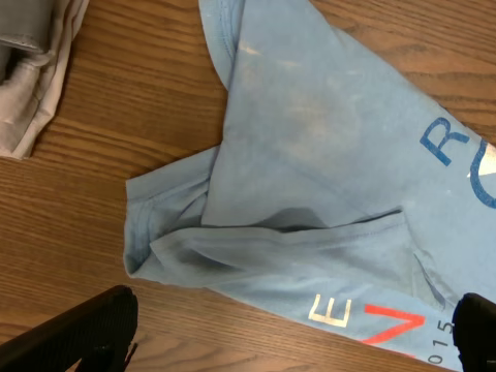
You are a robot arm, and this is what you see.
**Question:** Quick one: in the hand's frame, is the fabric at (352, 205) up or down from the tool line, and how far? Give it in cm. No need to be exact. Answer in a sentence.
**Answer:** For the arm to point straight at the fabric at (352, 205), its up/down shift in gripper coordinates is 6 cm down.

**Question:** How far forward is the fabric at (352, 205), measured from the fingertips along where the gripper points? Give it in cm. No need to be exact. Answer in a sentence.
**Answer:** The forward distance from the fingertips along the gripper's axis to the fabric at (352, 205) is 16 cm.

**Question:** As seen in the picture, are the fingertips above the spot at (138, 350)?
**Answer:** Yes.

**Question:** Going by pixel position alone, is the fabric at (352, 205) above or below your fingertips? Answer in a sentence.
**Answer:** In the photo, the fabric at (352, 205) is above the fingertips.

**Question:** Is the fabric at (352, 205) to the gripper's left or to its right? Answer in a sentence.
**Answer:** For alignment with the fabric at (352, 205), the direction of travel is right.

